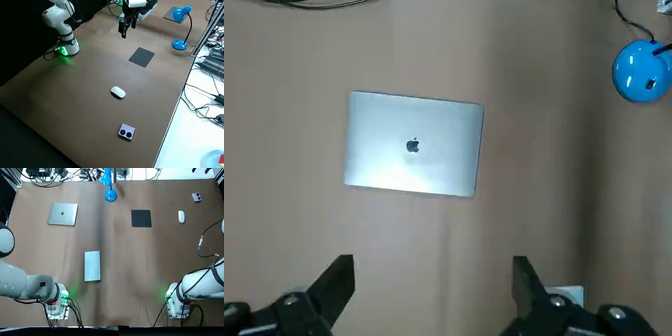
distance the spot at pixel (506, 80) and the laptop at (414, 143)
Options: 0.13 m | 0.26 m
0.26 m
please estimate depth for the laptop at (414, 143)
Options: 2.03 m | 1.13 m | 0.35 m | 0.63 m
0.63 m
At what distance from the camera does the spot at pixel (574, 165) appear?
Options: 0.64 m | 1.29 m | 0.91 m
0.64 m
Could you check if the spot at pixel (498, 164) is closer to the camera than 0.33 m?
Options: No | Yes
No
How far apart, point to point, are the spot at pixel (570, 12) and the spot at pixel (630, 94)?
Options: 0.23 m | 0.49 m
0.23 m
distance from the spot at pixel (451, 258) to the spot at pixel (435, 213)?
Options: 0.06 m | 0.22 m | 0.03 m | 0.12 m
0.12 m
Where along the depth axis is the spot at pixel (451, 258), counting from the camera?
Options: 0.65 m | 0.46 m
0.65 m
